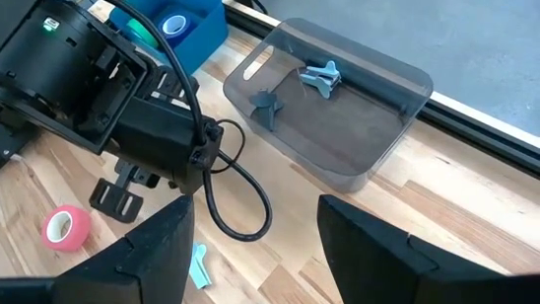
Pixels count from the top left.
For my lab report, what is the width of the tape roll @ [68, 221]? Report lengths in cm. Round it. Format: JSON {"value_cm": 6}
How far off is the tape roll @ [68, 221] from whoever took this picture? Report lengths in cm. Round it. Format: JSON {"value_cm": 46}
